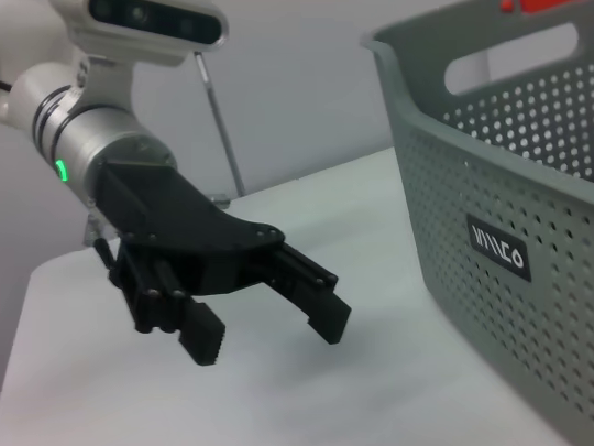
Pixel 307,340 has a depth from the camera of 488 millimeters.
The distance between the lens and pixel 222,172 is 800 millimeters.
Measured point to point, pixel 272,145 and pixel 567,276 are 546 millimeters apart.
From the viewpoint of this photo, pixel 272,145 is 800 millimeters away.
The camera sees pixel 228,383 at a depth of 466 millimeters.
